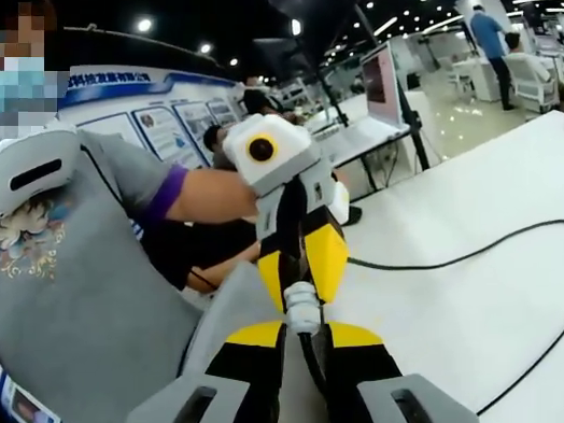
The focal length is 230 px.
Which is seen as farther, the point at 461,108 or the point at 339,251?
the point at 461,108

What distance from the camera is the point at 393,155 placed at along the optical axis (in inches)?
84.56

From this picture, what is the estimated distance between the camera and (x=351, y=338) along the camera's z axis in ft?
0.27

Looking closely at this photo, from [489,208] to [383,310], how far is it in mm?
317

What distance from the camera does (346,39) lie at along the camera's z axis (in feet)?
13.78

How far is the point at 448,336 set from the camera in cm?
21.6

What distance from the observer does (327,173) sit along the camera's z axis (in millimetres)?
182

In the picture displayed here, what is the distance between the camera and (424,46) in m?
3.60

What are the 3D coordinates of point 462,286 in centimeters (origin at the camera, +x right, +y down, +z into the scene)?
(27.9, 11.8, 26.0)

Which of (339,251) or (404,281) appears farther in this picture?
(404,281)

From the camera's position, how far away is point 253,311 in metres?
0.34

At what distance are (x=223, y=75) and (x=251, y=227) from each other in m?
3.98

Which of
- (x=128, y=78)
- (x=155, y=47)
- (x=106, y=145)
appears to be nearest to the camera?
(x=106, y=145)

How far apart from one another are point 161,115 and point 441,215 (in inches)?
97.53

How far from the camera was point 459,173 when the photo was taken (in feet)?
1.56

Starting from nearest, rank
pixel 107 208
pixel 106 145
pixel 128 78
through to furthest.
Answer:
pixel 107 208 → pixel 106 145 → pixel 128 78

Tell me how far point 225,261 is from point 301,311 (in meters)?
0.97

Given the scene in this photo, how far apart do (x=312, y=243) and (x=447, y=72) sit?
4947 millimetres

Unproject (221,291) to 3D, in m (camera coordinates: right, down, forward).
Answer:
(-0.098, 0.126, 0.340)

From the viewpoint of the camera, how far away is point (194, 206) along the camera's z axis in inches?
14.86

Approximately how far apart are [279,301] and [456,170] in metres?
0.62

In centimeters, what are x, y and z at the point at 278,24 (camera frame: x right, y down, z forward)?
(-14.0, -343.0, 314.9)

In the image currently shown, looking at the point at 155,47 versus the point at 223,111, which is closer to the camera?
the point at 155,47
